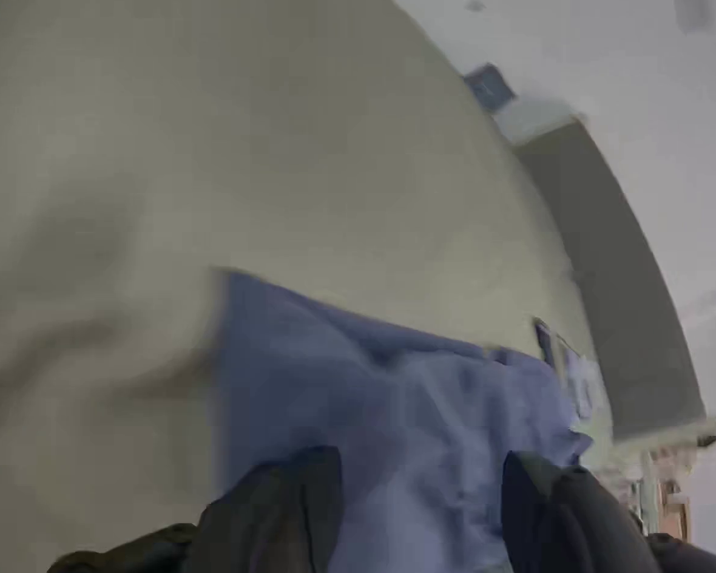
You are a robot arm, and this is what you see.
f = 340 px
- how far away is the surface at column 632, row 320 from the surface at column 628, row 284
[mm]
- 111 millimetres
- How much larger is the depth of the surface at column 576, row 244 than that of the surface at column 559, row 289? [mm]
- 213 millimetres
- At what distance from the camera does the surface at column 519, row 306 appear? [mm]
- 433 millimetres
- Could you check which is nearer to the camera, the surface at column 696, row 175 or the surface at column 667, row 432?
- The surface at column 667, row 432
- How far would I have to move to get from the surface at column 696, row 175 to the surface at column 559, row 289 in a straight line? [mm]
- 1677 millimetres
